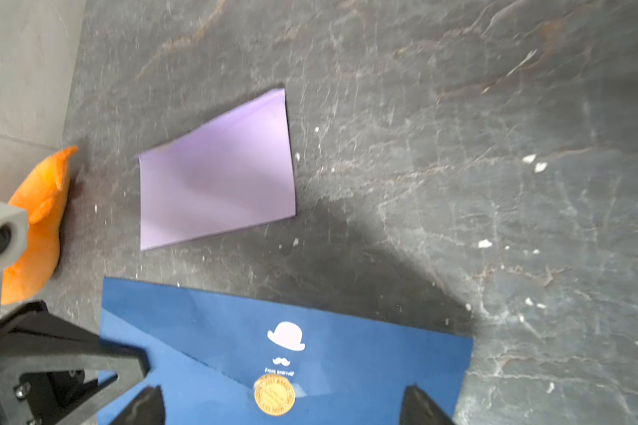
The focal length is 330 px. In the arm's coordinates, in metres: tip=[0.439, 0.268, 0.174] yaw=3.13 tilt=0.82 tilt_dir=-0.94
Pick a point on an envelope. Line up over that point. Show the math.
Envelope: pixel (216, 340)
Going straight down, the gripper lands at: (392, 340)
Offset right in the image ≈ -0.089 m
Offset up in the image ≈ -0.003 m
Image right, in the arm's axes = (cos(yaw), sin(yaw)) = (cos(3.13), sin(3.13)) = (-1.000, 0.012)
Image up, in the arm's axes = (-sin(yaw), cos(yaw)) = (-0.012, -1.000)
Move = offset right · image right + offset up · image up = -0.089 · (-1.000, 0.012) + (-0.003) · (-0.012, -1.000) = (0.089, 0.002) m
Target = tip + move = (0.439, 0.268) + (0.089, 0.002) = (0.528, 0.270) m
Distance to move = √(0.089² + 0.002²) = 0.089 m
Lined up before moving (within 0.02 m)? 0.089 ≥ 0.02, so no
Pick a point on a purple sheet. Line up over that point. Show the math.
Purple sheet: pixel (219, 177)
Going straight down, the gripper lands at: (392, 340)
Offset right in the image ≈ -0.179 m
Offset up in the image ≈ 0.122 m
Image right, in the arm's axes = (cos(yaw), sin(yaw)) = (cos(3.13), sin(3.13)) = (-1.000, 0.012)
Image up, in the arm's axes = (-sin(yaw), cos(yaw)) = (-0.012, -1.000)
Move = offset right · image right + offset up · image up = -0.179 · (-1.000, 0.012) + 0.122 · (-0.012, -1.000) = (0.178, -0.124) m
Target = tip + move = (0.439, 0.268) + (0.178, -0.124) = (0.617, 0.144) m
Distance to move = √(0.178² + (-0.124)²) = 0.217 m
Lined up before moving (within 0.02 m)? 0.217 ≥ 0.02, so no
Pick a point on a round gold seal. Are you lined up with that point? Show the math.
Round gold seal: pixel (275, 396)
Going straight down, the gripper lands at: (392, 340)
Offset right in the image ≈ -0.065 m
Offset up in the image ≈ -0.033 m
Image right, in the arm's axes = (cos(yaw), sin(yaw)) = (cos(3.13), sin(3.13)) = (-1.000, 0.012)
Image up, in the arm's axes = (-sin(yaw), cos(yaw)) = (-0.012, -1.000)
Move = offset right · image right + offset up · image up = -0.065 · (-1.000, 0.012) + (-0.033) · (-0.012, -1.000) = (0.065, 0.032) m
Target = tip + move = (0.439, 0.268) + (0.065, 0.032) = (0.504, 0.300) m
Distance to move = √(0.065² + 0.032²) = 0.072 m
Lined up (within 0.02 m)? 0.072 ≥ 0.02, so no
